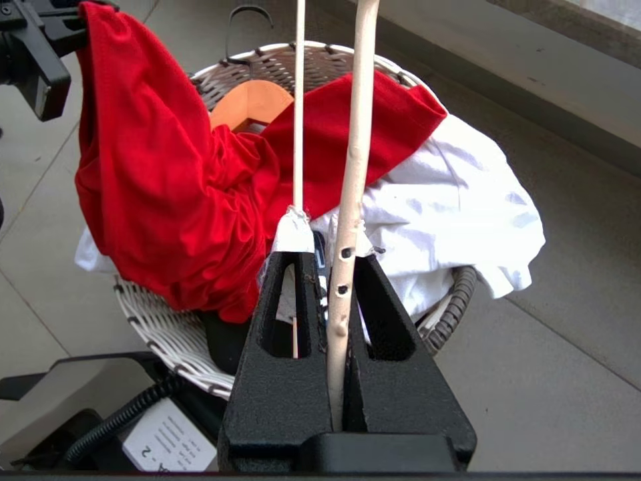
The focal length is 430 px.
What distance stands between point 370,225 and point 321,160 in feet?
0.22

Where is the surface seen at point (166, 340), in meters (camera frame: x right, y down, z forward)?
(-0.161, 0.105, 0.441)

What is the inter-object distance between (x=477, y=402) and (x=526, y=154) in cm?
37.1

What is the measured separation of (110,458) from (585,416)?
2.053 feet

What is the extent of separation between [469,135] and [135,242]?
0.28 m

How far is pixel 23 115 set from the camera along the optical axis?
39.04 inches

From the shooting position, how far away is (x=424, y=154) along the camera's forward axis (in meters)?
0.35

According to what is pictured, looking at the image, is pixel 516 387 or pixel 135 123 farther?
pixel 516 387

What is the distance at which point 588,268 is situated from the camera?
0.63m

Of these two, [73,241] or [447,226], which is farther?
[73,241]

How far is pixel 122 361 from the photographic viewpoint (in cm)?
53.2

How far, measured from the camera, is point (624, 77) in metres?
0.45

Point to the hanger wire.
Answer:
(228,37)

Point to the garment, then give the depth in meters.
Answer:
(153, 187), 0.315 meters

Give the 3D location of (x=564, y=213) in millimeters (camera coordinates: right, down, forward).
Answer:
(347, -38, 647)

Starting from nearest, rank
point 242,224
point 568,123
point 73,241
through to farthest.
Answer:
point 242,224 < point 568,123 < point 73,241

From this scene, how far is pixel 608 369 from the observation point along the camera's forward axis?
60.8cm

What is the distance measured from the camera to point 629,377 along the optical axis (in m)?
0.60

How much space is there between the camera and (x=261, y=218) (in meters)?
0.37
